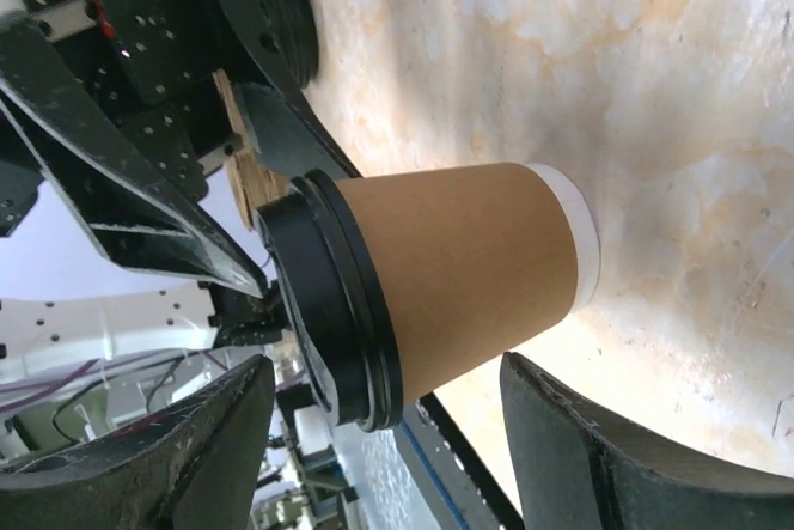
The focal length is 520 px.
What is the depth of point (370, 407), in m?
0.148
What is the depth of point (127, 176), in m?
0.185
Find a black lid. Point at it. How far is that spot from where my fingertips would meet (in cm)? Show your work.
Where the fingertips would meet: at (387, 362), depth ≈ 14.9 cm
Black lid: at (335, 302), depth ≈ 13.5 cm
Forward = object depth - fingertip depth = 13.5 - 14.9 = -1.4 cm
Right of the fingertips ≈ -1.3 cm
Down from the fingertips ≈ -1.7 cm
Distance = √(forward² + right² + down²) = √((-1.4)² + (-1.3)² + (-1.7)²) = 2.6 cm
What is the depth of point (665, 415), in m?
0.172
